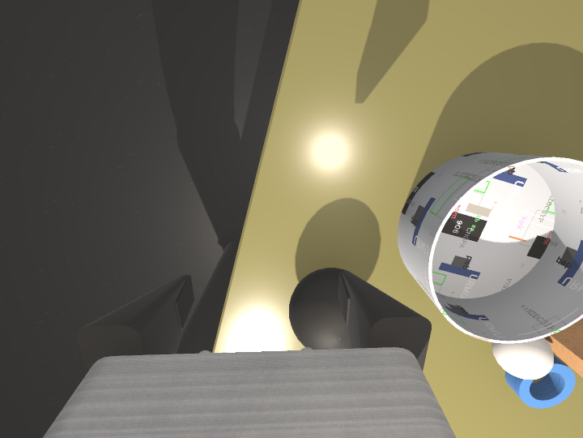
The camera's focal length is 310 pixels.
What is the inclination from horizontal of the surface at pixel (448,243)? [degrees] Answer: 0
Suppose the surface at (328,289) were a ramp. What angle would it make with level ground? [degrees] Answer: 61
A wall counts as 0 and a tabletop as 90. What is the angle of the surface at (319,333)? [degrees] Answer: 67
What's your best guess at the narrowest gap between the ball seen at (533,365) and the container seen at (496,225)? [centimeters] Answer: 3
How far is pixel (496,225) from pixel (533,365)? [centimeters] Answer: 12
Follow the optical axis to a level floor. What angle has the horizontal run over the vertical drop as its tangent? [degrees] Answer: 16
